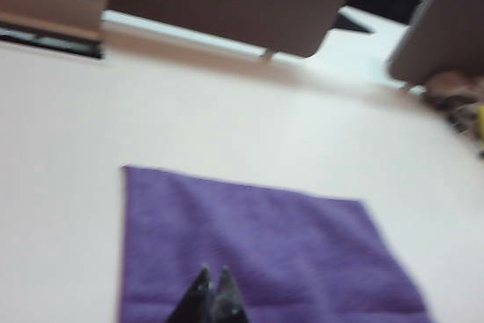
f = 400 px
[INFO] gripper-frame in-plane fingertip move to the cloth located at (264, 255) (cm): right 2; down 20
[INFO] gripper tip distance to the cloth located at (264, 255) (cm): 28
